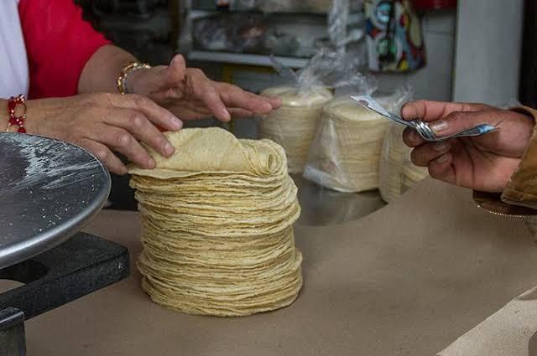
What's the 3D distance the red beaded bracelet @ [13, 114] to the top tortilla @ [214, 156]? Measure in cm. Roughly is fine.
About 22 cm
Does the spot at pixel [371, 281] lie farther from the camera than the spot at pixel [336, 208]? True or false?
False
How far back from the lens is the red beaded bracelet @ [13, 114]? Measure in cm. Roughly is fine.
About 121 cm
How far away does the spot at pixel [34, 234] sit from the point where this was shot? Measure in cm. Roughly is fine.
About 76 cm
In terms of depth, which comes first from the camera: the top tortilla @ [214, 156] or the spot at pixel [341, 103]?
The top tortilla @ [214, 156]
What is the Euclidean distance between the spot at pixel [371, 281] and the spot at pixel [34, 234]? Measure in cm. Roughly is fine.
About 53 cm
